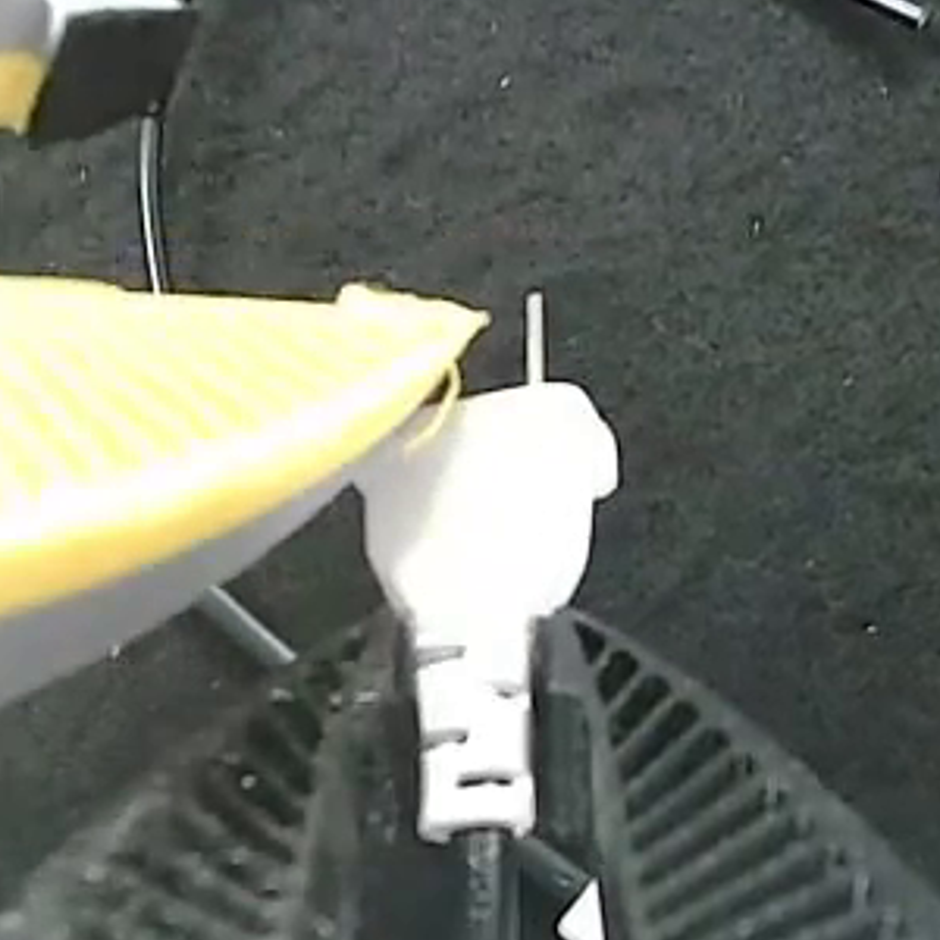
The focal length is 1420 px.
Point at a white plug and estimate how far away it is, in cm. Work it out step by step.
Pixel: (477, 534)
Endpoints: (477, 395), (535, 817)
Apparent size = √((535 - 477)² + (817 - 395)²) = 426 px
Actual size ≈ 3.8 cm
Distance = focal length × actual size / apparent size = 1420 × 3.8 / 426 = 12.7 cm
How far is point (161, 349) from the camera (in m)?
0.100
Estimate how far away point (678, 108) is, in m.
0.217
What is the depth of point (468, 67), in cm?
21.7
